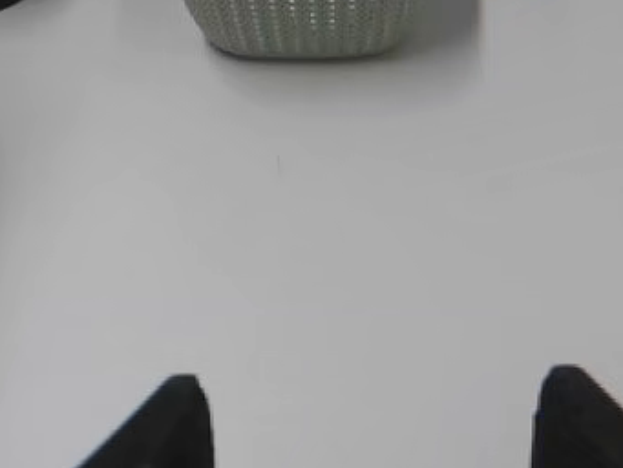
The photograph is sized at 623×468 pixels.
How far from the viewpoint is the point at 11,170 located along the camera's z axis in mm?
452

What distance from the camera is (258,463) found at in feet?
1.14

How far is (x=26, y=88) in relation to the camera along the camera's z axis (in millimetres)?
490

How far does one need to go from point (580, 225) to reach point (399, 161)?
0.09 metres

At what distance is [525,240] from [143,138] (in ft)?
0.65

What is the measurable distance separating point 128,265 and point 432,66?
0.20 meters

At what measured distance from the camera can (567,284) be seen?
0.39 m

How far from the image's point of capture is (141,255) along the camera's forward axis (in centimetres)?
41.5

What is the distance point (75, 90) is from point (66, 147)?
0.04m

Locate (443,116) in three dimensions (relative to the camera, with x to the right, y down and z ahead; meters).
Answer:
(0.068, -0.061, 0.461)

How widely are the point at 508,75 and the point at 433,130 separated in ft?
0.19

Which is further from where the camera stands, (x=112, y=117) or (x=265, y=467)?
(x=112, y=117)

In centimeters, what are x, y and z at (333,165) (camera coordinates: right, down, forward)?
(1.1, -3.4, 44.4)

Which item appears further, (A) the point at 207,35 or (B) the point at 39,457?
(A) the point at 207,35

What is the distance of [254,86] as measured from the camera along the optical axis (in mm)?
483

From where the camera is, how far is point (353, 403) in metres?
0.36

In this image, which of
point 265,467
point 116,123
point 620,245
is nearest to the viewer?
point 265,467

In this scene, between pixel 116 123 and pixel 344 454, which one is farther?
pixel 116 123

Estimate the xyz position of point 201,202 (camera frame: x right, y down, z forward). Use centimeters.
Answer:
(-5.2, -1.5, 43.3)

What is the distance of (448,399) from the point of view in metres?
0.36

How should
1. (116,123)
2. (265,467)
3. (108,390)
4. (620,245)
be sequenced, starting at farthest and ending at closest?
(116,123), (620,245), (108,390), (265,467)

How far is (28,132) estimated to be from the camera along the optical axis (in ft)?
1.54
